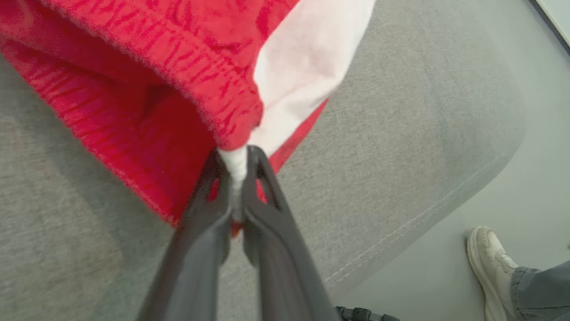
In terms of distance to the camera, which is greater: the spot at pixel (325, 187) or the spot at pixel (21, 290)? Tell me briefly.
The spot at pixel (325, 187), I'd say.
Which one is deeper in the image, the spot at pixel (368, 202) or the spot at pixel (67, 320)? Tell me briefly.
My answer is the spot at pixel (368, 202).
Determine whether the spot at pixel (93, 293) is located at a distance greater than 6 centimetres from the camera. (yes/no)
Yes.
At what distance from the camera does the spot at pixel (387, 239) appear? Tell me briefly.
Roughly 23.2 centimetres.
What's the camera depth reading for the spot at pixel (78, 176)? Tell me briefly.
Maybe 11.3 centimetres.
